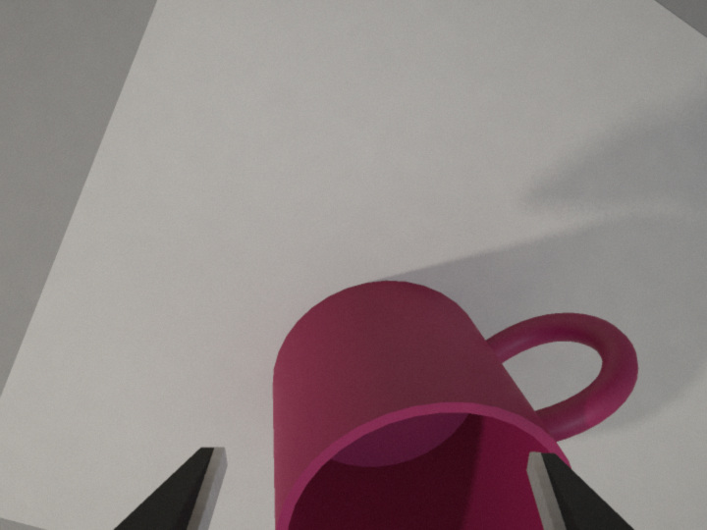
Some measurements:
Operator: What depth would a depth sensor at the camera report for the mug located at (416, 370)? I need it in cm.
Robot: 15.9cm, roughly.
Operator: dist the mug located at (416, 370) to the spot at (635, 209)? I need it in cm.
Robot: ~11.5cm
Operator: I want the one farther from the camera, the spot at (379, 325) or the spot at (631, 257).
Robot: My answer is the spot at (631, 257).
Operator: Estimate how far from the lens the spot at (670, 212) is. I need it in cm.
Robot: About 22.0cm from the camera.
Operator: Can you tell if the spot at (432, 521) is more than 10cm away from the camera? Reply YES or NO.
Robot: YES
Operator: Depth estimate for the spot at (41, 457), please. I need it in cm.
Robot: Roughly 22.3cm.
